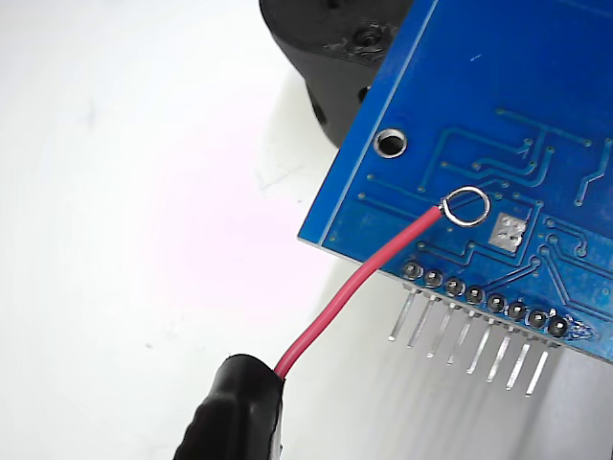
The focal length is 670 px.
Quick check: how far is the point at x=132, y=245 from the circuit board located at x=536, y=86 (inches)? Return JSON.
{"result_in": 6.8}
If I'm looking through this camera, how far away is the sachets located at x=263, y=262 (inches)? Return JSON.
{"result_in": null}
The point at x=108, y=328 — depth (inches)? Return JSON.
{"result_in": 9.8}
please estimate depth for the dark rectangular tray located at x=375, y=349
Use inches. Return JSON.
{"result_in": null}
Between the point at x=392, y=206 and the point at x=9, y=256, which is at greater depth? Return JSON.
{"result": "point at x=9, y=256"}
